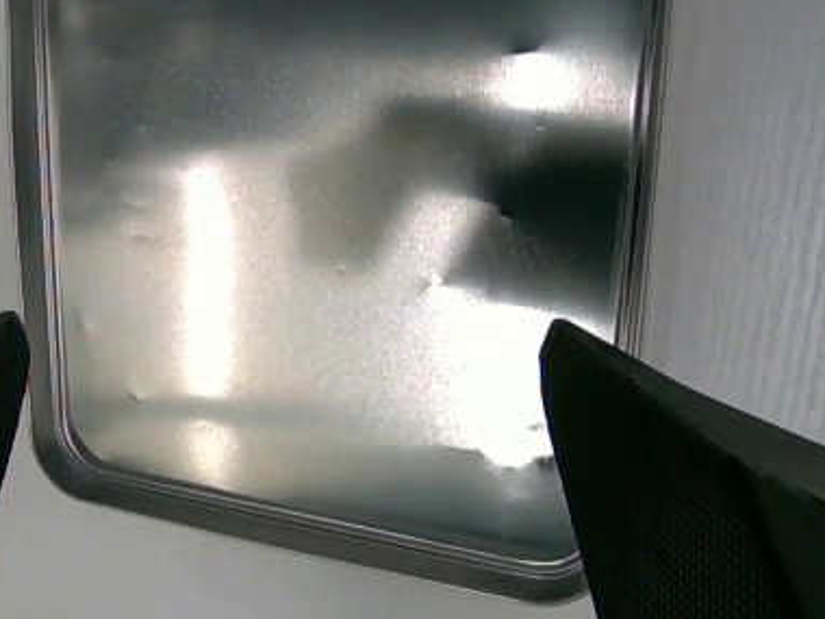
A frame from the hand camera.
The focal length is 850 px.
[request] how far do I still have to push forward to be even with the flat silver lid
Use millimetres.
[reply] 79
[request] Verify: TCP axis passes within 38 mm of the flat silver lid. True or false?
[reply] false
